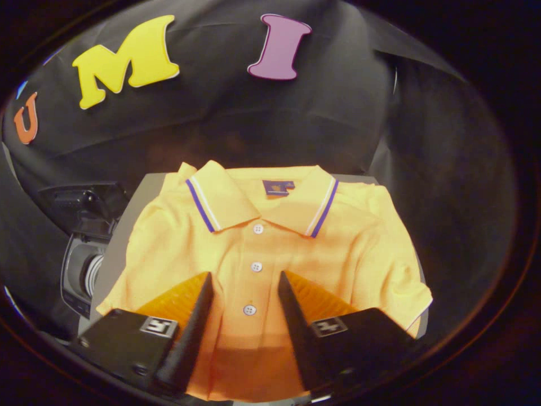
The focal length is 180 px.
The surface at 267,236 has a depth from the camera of 158 millimetres.
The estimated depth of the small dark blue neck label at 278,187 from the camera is 208 millimetres.
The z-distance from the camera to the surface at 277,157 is 642 millimetres.
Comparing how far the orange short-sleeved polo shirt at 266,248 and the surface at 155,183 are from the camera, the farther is the surface at 155,183.
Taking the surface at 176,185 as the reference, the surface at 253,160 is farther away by 437 millimetres.
